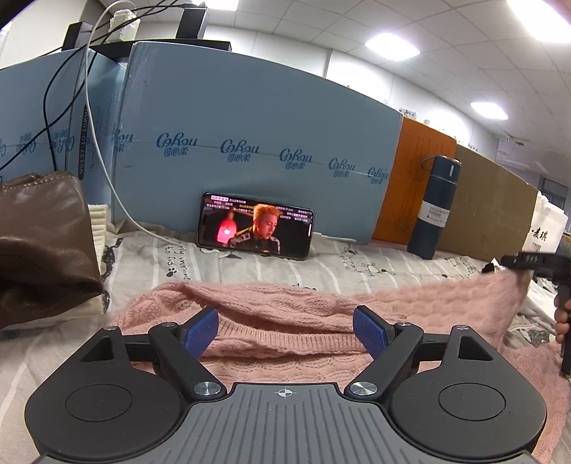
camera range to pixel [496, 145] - 4.13 metres
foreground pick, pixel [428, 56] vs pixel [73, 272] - pixel [73, 272]
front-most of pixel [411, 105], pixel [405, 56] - pixel [405, 56]
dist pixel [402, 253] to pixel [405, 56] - 3.67 metres
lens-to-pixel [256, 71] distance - 0.30 metres
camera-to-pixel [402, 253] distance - 0.48 metres
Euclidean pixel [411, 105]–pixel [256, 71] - 4.47 metres
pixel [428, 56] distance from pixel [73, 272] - 3.86 metres
